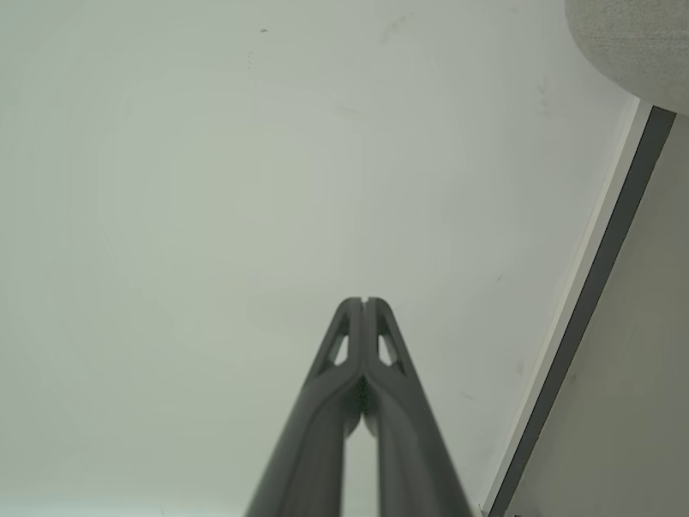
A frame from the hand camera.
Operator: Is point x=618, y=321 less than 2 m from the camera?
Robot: Yes
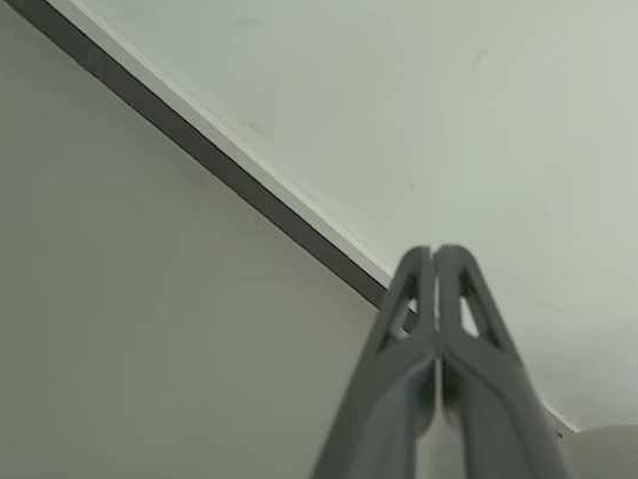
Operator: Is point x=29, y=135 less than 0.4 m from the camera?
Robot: No
